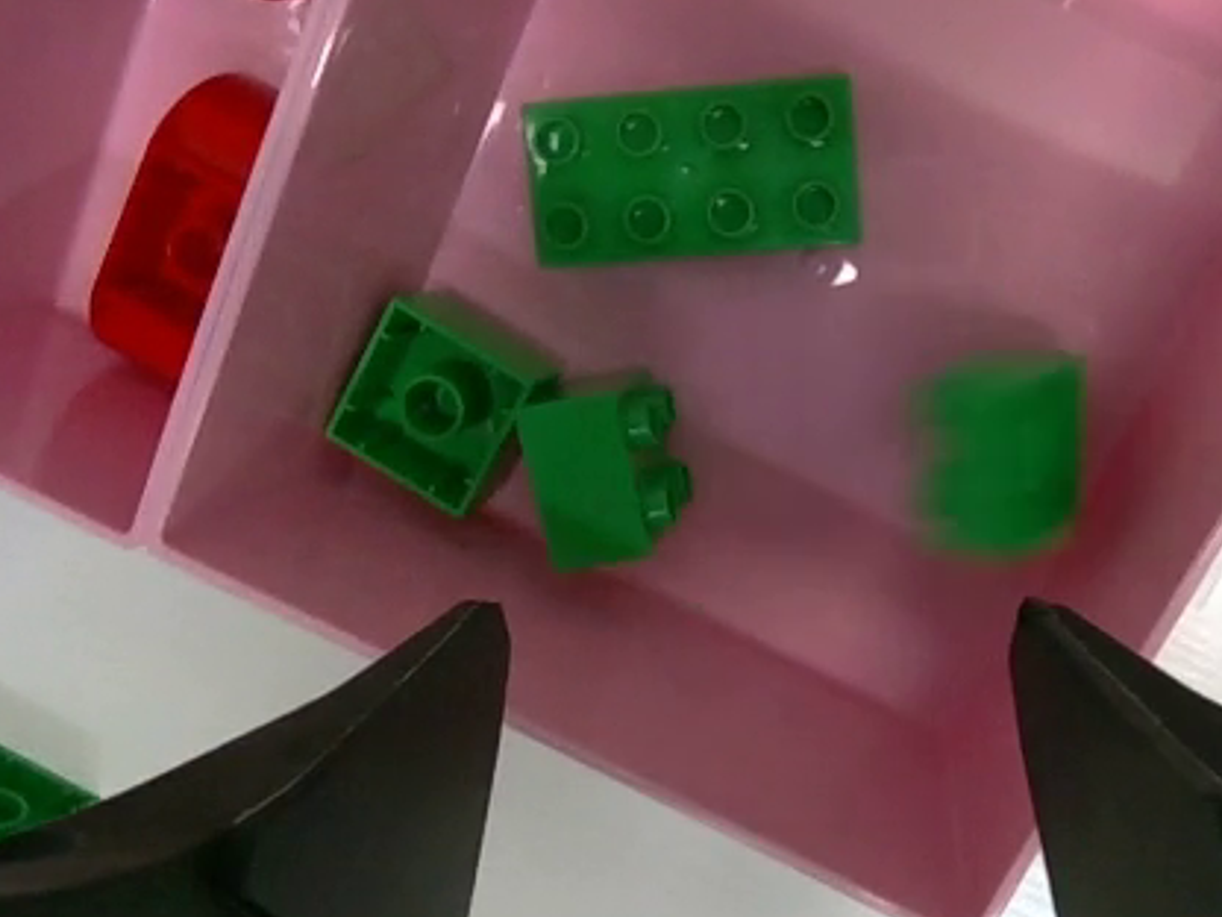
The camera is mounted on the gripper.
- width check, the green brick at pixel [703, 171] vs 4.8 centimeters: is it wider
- No
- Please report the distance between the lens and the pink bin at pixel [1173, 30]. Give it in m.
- Roughly 0.214 meters.
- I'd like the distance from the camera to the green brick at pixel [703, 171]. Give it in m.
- Looks like 0.218 meters.
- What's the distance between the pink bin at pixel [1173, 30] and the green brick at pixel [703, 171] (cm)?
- Roughly 9.2 centimeters.
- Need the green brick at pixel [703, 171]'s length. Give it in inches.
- 2.5 inches end to end.
